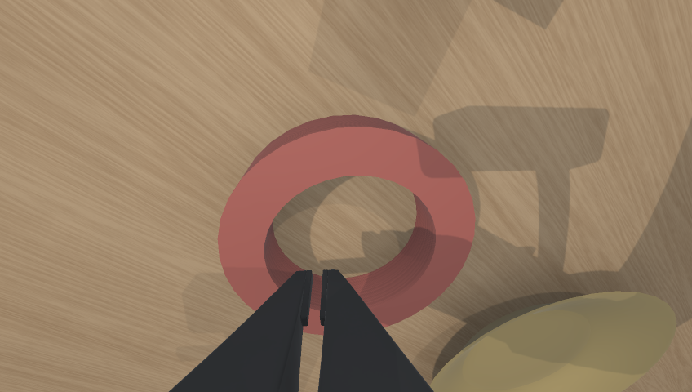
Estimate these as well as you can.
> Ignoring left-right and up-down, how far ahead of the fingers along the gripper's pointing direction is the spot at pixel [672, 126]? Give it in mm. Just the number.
59
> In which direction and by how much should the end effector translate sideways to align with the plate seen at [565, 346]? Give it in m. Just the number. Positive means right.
0.194
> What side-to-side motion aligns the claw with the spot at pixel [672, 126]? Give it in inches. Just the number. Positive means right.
7.0
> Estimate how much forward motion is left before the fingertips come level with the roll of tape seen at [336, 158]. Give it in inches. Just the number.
0.8
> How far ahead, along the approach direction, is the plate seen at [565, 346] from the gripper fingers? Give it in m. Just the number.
0.040
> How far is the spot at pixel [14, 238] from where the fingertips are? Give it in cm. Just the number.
14.4
